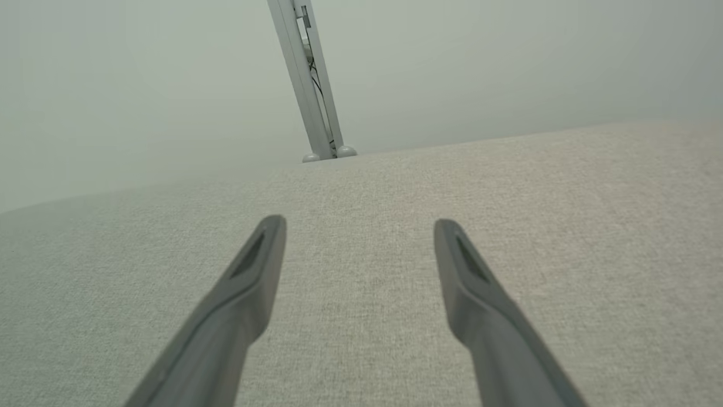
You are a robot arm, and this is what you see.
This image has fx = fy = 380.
Question: Tell me the distance from the viewpoint to the spot at (x=407, y=32). Reply in plain English.
Answer: 62.4 centimeters or so.

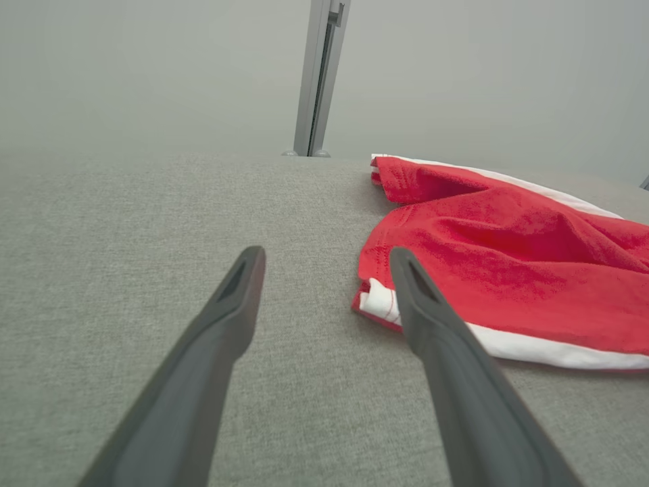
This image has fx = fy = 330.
Question: Tell me the distance from the viewpoint to the spot at (x=147, y=365). Reply in plain English.
Answer: 15.2 centimeters or so.

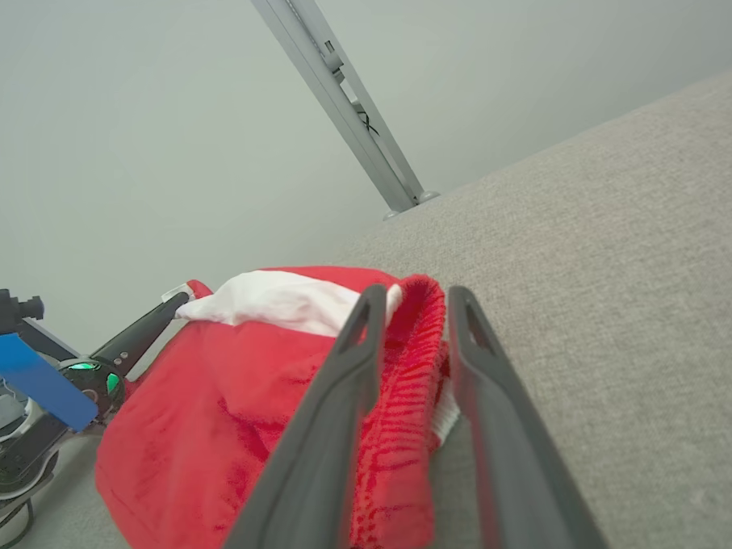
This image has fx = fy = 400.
Question: Tell me the distance from the viewpoint to the spot at (x=699, y=361). Reply in plain English.
Answer: 11.0 centimeters or so.

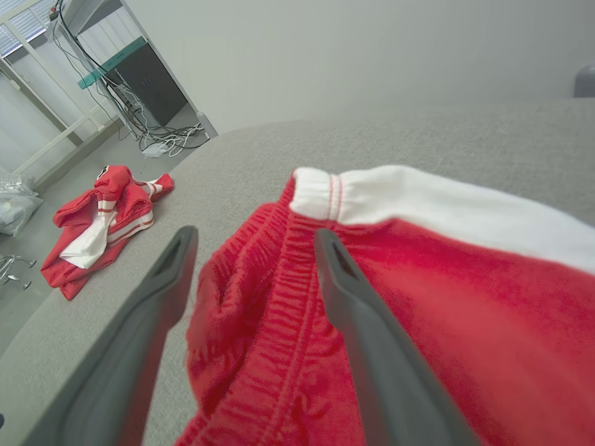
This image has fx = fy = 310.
Question: Tell me the distance from the viewpoint to the spot at (x=320, y=22). Reply in plain English.
Answer: 55.7 centimeters or so.

